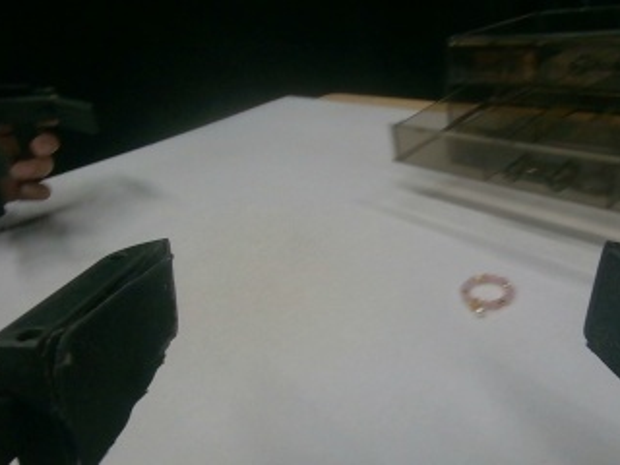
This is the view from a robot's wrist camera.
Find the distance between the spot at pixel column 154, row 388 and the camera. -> ~8.2 inches
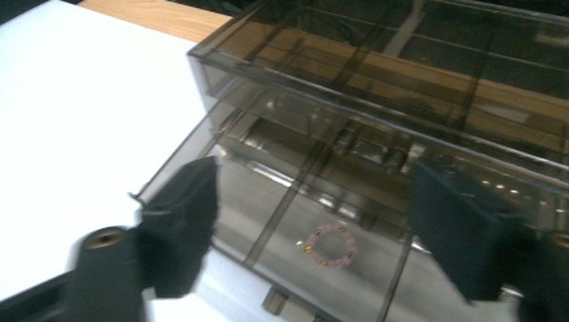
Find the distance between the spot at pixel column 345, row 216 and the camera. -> ~8.5 inches
